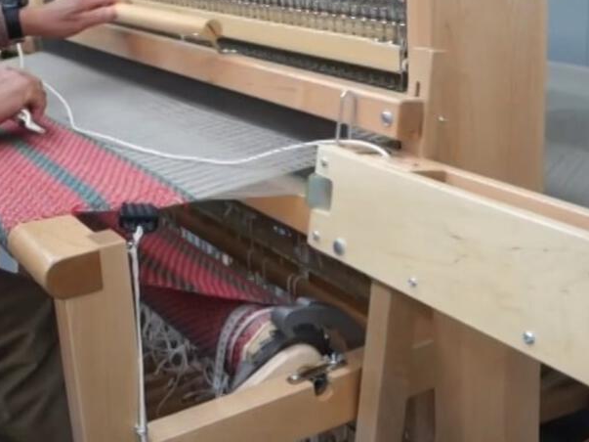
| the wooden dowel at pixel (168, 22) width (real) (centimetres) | 4 |
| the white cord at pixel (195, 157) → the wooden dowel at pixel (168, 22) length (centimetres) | 32 |
